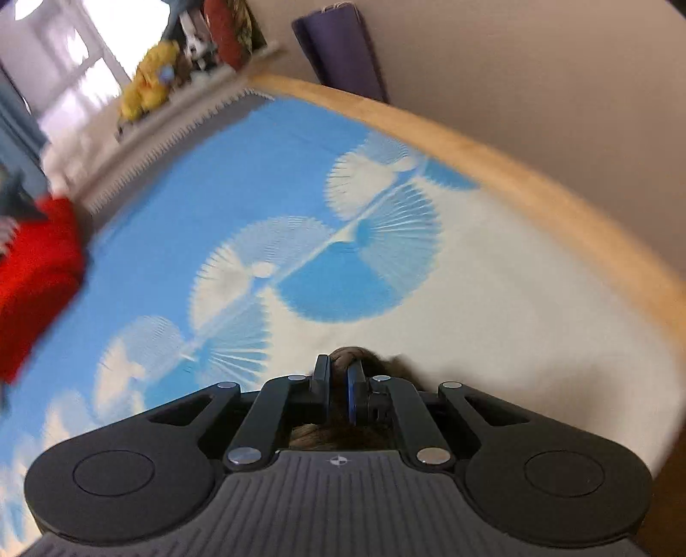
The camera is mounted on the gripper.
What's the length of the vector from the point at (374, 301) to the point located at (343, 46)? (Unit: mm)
892
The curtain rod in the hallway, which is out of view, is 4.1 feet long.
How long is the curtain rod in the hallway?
4.1 feet
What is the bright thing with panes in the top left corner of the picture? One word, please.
Window
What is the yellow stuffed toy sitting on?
It is sitting on a ledge near the window.
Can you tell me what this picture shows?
A black robotic gripper is held over a bed with a blue and white fan-patterned cover, with a dark brown item near its jaws and toys along a ledge in the background.
